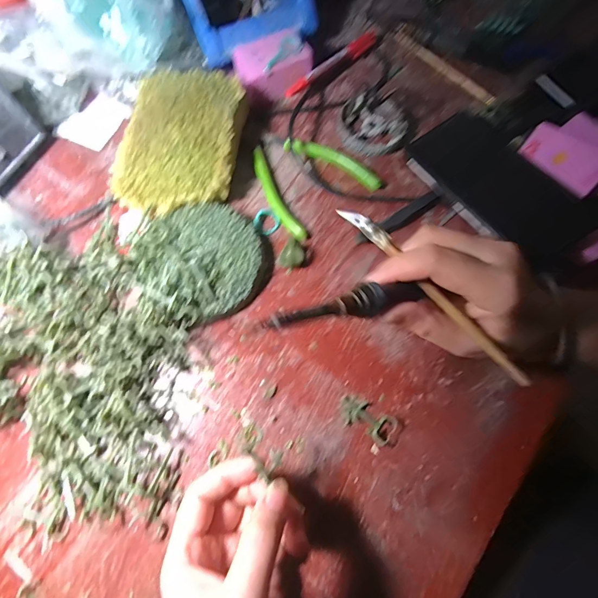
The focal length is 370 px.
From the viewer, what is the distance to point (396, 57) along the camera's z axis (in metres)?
0.420

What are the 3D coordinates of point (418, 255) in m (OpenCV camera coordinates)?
(0.070, -0.026, 0.220)

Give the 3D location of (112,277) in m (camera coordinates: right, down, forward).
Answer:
(-0.151, -0.017, 0.301)

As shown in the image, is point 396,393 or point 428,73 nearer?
point 396,393

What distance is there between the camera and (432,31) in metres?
0.408

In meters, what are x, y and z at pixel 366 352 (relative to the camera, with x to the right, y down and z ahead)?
(0.054, 0.043, 0.303)

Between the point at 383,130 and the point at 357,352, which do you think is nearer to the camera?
the point at 357,352

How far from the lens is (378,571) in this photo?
0.820 feet

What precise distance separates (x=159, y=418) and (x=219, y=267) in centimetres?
12.5

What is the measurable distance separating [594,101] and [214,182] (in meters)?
0.471

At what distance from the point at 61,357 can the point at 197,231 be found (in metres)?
0.142

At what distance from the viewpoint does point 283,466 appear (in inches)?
10.64

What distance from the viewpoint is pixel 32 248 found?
0.284m

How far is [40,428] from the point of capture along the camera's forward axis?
26.1 centimetres

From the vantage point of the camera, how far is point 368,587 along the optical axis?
0.811 feet

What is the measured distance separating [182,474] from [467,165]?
1.288ft

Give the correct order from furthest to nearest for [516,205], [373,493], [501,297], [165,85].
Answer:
1. [516,205]
2. [165,85]
3. [373,493]
4. [501,297]

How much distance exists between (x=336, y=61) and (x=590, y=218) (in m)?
0.286

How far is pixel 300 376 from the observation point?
295 mm

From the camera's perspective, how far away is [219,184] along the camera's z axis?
32.4 centimetres

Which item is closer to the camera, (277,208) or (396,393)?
(396,393)

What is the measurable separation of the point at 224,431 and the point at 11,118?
0.330 metres

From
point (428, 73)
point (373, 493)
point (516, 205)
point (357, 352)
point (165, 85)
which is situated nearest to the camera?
point (373, 493)
